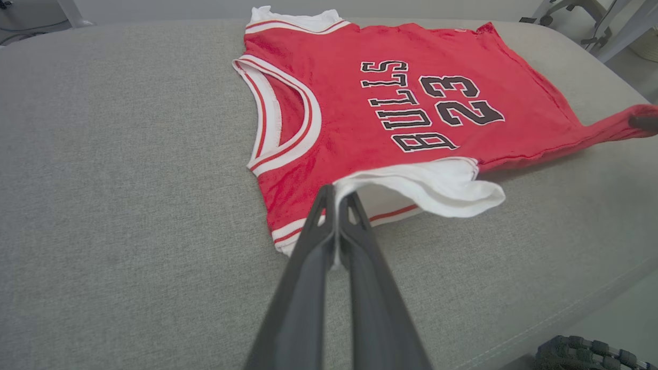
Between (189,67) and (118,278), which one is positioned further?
(189,67)

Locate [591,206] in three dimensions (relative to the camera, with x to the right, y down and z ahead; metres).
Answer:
(0.284, 0.023, 0.273)

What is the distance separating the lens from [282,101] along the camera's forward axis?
0.27 metres

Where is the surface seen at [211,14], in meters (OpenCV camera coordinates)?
(-0.241, -0.349, 0.506)

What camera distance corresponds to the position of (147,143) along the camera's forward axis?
22.3cm

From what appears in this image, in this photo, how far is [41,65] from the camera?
0.843ft

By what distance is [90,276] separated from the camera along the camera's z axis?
0.556ft

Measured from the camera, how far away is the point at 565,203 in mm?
269

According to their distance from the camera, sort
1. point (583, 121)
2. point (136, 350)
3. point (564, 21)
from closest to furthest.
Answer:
point (136, 350) < point (583, 121) < point (564, 21)

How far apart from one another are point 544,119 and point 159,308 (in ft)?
1.42

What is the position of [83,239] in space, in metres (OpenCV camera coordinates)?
(-0.176, 0.039, 0.179)

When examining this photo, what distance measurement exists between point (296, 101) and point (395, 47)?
0.615ft

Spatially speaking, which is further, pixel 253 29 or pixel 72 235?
pixel 253 29

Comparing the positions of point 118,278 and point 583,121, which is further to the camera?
point 583,121

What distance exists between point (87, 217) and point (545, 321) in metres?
0.37

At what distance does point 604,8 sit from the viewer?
1.29m

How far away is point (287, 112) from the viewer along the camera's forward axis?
263 millimetres

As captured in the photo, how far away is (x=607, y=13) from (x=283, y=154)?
1.42m

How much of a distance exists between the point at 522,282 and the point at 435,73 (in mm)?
257

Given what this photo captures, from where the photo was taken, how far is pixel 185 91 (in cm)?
25.9

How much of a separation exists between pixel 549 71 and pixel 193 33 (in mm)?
531

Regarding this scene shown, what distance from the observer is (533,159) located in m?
0.27

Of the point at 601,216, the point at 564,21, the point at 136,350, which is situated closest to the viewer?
the point at 136,350
